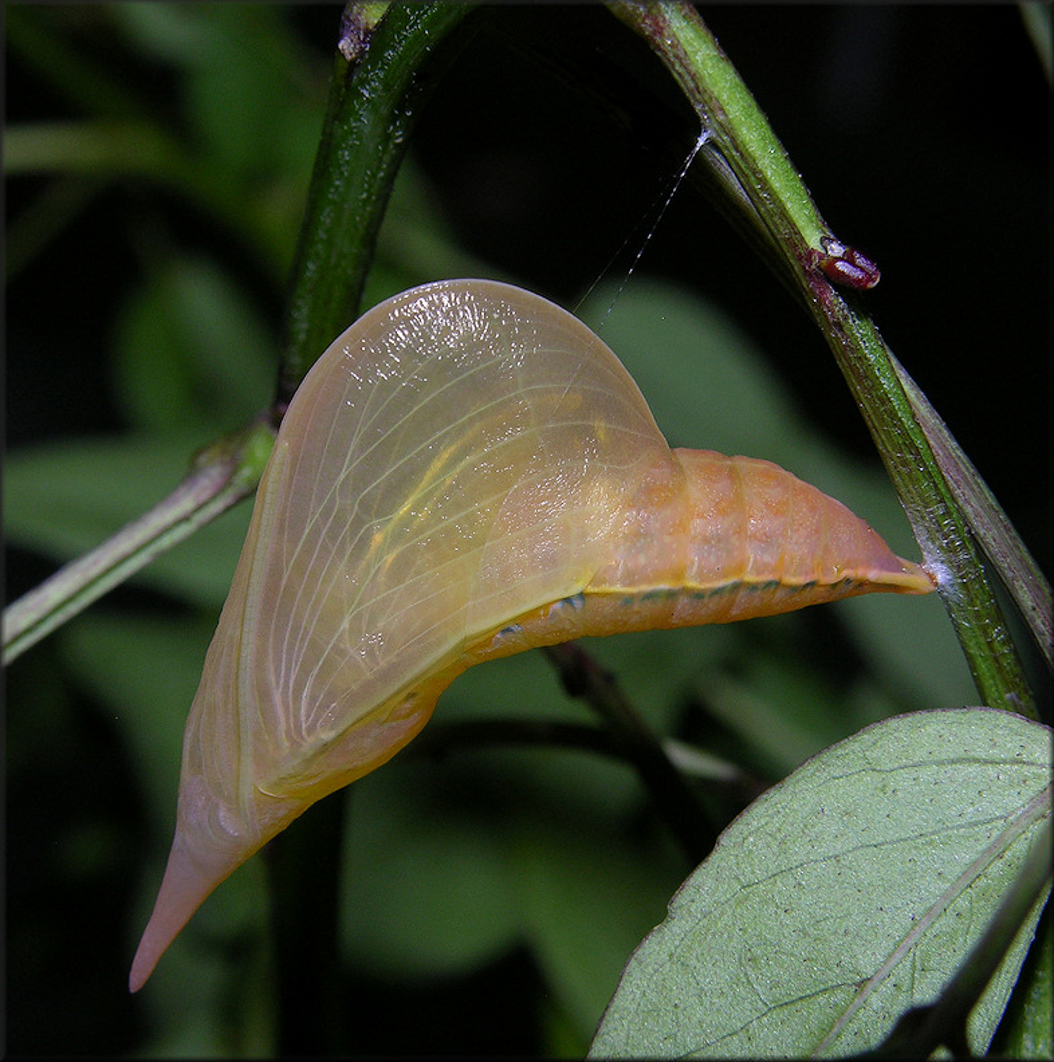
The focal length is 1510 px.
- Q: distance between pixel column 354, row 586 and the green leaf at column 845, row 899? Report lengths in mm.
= 23
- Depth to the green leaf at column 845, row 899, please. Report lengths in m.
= 0.06
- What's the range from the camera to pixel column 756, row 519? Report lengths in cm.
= 6
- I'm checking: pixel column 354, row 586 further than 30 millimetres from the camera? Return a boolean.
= true
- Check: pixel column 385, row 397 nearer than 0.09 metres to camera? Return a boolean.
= true
